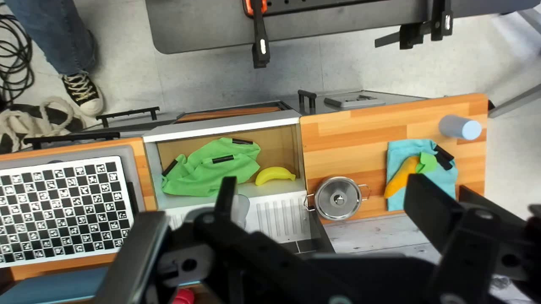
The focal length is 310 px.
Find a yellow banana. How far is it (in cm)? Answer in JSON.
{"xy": [273, 172], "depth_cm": 73.9}
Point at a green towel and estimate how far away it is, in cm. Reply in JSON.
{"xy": [194, 177], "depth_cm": 73.3}
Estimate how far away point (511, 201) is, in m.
1.38
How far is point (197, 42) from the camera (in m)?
0.47
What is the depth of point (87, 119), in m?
1.21
